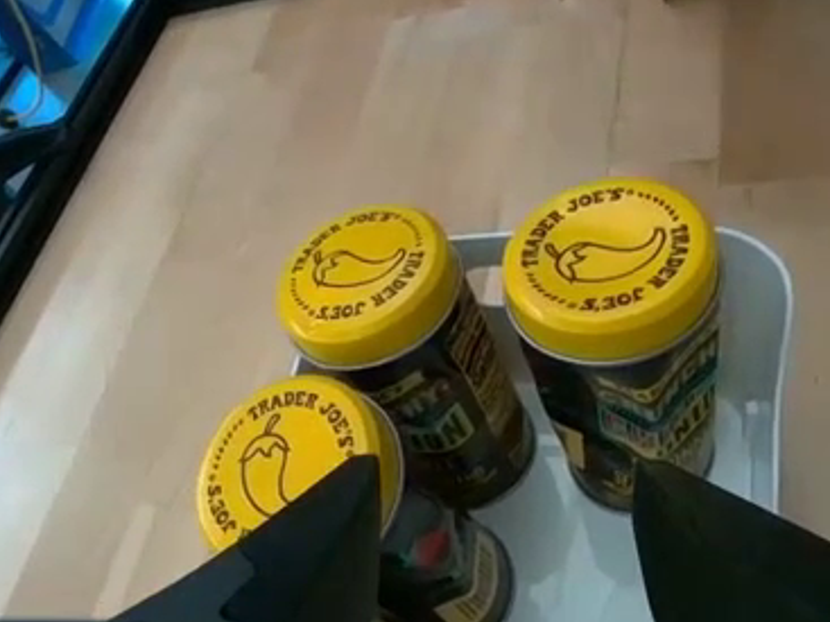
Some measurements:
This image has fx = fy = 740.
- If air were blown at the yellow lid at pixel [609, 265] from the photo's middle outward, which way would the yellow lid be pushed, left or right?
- Right.
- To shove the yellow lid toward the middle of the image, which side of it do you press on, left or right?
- Right.
